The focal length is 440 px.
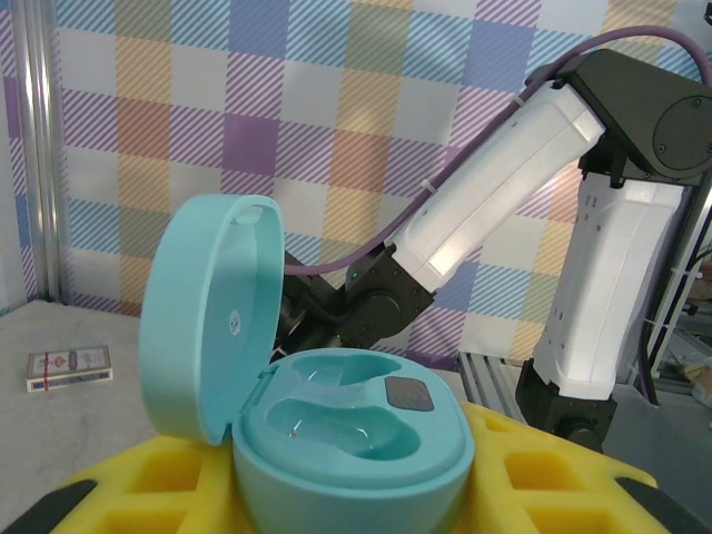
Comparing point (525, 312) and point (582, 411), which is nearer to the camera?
point (582, 411)

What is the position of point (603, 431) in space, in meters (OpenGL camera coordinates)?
(0.230, -0.147, -0.392)

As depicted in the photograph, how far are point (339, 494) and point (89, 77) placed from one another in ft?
2.670

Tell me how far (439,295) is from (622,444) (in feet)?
1.075

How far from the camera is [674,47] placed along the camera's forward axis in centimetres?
60.8

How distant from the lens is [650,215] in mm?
333

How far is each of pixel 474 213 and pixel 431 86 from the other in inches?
15.25

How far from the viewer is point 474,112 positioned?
656 millimetres

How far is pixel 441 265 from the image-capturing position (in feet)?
1.141

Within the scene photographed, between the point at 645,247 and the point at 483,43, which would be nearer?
the point at 645,247

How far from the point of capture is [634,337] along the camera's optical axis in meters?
0.724

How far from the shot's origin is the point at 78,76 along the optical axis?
682 mm

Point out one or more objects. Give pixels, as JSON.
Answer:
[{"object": "open teal charging case", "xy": [340, 439]}]

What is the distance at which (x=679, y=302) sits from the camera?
0.676 m

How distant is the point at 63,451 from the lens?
1.424 feet

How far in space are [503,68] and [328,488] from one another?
696 millimetres

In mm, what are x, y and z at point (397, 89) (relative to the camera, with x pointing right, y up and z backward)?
(72, 269, -654)

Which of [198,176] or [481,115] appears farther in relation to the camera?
[198,176]
